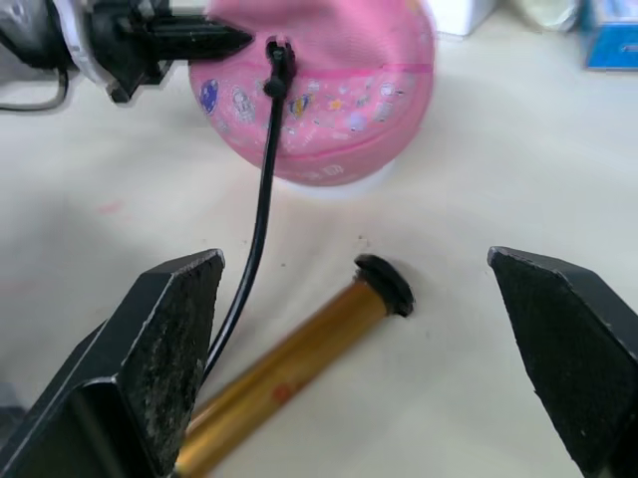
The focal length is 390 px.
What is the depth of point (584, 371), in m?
0.067
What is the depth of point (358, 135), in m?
0.234
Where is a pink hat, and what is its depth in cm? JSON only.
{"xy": [362, 85], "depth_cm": 22.9}
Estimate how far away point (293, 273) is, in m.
0.279
